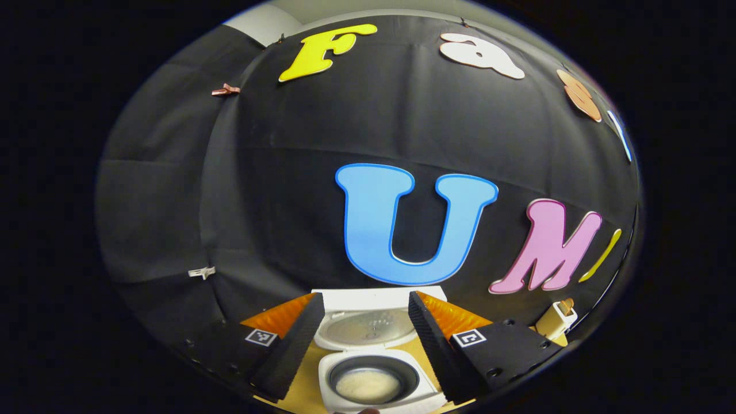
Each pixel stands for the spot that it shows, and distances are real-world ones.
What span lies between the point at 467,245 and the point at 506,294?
0.249 metres

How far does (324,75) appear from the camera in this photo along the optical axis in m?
0.327

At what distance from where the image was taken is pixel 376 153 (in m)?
0.359

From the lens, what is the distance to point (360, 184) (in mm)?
383

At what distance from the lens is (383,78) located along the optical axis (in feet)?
0.991

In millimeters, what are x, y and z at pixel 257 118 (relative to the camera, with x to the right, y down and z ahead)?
(-326, -313, 403)

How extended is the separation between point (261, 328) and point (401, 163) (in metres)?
0.359

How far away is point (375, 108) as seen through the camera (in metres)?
0.330

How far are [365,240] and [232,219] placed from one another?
1.416 feet

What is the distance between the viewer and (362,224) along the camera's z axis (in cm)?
41.2

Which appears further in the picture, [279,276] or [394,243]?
[279,276]

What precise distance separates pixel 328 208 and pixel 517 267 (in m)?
0.504

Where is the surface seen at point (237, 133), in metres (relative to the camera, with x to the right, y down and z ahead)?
(-0.399, -0.277, 0.410)

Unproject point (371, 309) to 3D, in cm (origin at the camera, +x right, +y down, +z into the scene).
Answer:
(0.4, 16.0, 23.5)

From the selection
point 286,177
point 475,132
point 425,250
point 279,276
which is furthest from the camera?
point 279,276

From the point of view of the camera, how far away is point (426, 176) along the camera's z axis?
13.51 inches

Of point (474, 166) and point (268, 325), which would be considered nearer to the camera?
point (268, 325)

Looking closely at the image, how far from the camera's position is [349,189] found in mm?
393

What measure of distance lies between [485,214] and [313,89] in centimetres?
51.7

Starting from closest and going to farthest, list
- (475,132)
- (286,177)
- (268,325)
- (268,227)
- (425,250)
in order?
(268,325) → (475,132) → (425,250) → (286,177) → (268,227)

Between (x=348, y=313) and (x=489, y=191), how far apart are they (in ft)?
1.180

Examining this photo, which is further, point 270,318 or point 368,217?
point 368,217

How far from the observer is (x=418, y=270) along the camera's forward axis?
405mm
